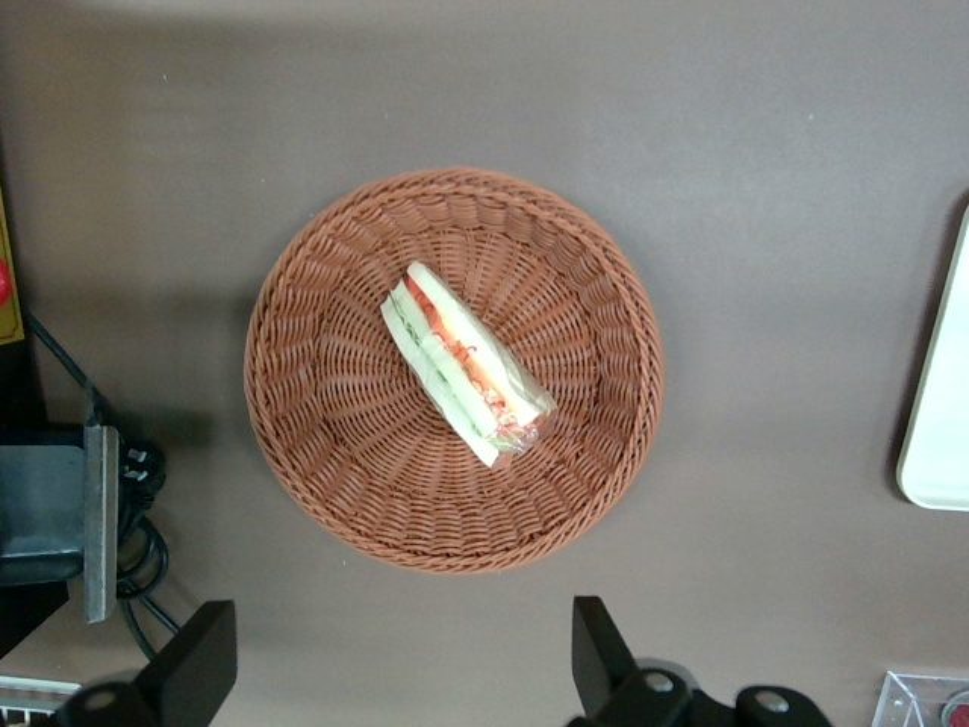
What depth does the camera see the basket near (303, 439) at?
44.4 centimeters
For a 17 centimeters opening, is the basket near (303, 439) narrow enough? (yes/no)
no
